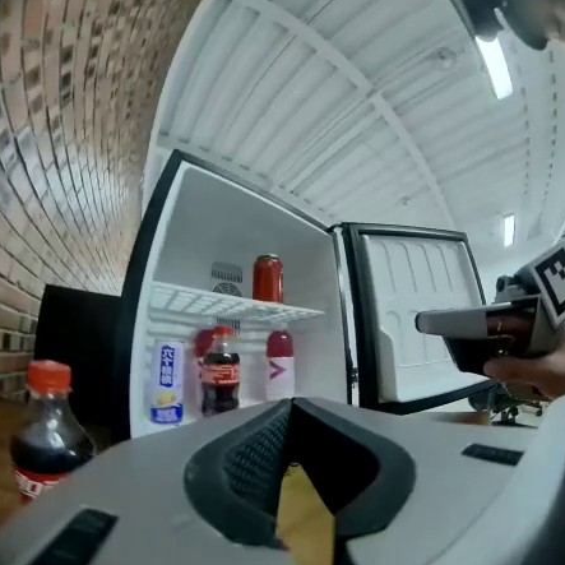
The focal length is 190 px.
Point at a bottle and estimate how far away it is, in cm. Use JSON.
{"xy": [222, 364], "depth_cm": 27.5}
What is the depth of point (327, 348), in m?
0.430
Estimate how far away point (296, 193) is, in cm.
224.0
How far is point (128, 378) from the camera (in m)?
0.155
